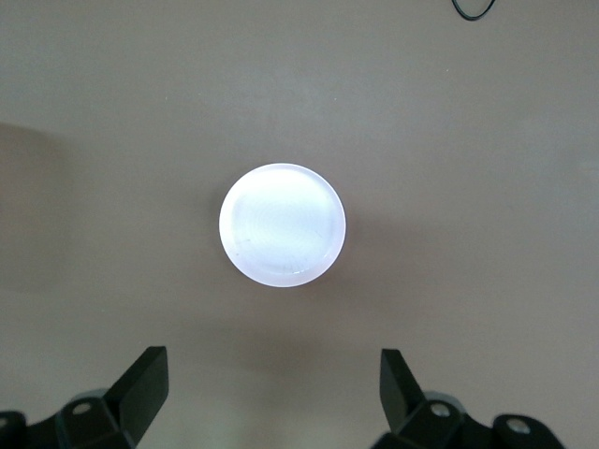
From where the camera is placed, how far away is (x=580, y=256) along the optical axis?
0.547 metres

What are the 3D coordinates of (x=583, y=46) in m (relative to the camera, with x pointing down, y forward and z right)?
(-0.245, 0.491, 0.384)

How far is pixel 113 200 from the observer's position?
0.546 meters

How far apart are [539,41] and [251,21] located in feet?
1.296

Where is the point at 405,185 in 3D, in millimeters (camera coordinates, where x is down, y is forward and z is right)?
(-59, 532, 152)

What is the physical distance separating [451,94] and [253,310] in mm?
434

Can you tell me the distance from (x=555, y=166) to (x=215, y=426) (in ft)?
2.222

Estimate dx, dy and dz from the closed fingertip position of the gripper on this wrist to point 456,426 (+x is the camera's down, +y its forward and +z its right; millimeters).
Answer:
(-5, -66, 53)

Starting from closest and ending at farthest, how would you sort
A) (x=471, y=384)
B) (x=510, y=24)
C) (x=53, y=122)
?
1. (x=510, y=24)
2. (x=53, y=122)
3. (x=471, y=384)

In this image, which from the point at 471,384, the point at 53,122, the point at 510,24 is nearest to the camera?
the point at 510,24

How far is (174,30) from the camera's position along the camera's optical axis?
1.633 feet

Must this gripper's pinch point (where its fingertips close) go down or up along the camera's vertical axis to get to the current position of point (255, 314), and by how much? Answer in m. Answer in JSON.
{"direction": "down", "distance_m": 0.081}

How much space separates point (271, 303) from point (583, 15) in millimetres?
593

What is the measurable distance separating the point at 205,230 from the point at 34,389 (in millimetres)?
414

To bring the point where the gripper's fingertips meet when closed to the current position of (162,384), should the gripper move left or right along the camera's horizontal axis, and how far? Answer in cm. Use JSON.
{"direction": "left", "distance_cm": 4.6}

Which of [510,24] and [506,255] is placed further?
[506,255]

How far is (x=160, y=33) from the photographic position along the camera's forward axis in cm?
49.9

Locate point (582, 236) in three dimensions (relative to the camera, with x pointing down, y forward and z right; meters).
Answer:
(0.015, 0.541, 0.423)

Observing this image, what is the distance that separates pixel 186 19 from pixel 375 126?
0.301 meters

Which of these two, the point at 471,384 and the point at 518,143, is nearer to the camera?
the point at 518,143

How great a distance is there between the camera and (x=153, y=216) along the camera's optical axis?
0.549 metres

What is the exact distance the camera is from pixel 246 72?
50.6cm

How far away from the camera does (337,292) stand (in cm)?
56.5

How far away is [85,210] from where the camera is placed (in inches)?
21.63

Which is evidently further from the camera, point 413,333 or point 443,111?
point 413,333

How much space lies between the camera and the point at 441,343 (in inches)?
22.74

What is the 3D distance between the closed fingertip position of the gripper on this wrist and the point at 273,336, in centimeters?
43.6
